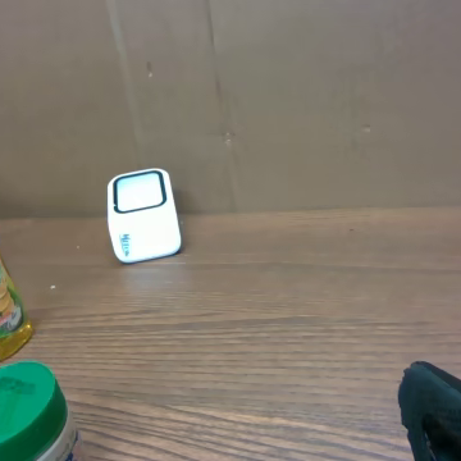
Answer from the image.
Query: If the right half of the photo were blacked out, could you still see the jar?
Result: yes
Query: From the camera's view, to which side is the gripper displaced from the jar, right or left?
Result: right
